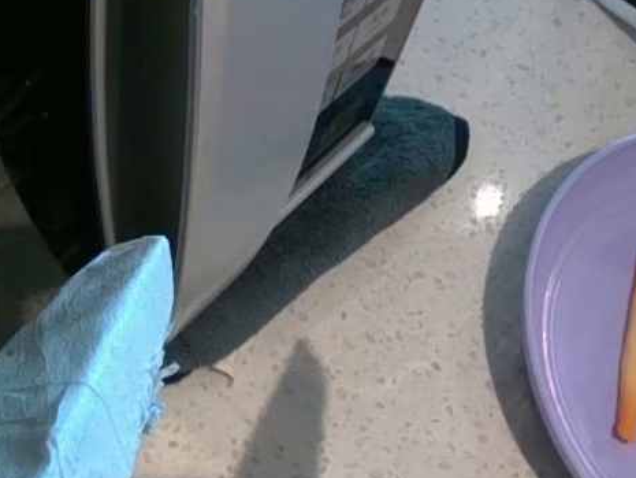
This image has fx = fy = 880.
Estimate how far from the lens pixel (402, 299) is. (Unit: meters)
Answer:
0.34
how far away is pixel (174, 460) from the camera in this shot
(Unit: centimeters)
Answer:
29
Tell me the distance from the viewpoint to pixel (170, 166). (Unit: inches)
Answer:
6
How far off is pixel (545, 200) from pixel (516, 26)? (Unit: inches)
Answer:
4
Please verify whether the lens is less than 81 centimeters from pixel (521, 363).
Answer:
Yep.
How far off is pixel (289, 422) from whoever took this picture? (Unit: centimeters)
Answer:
31
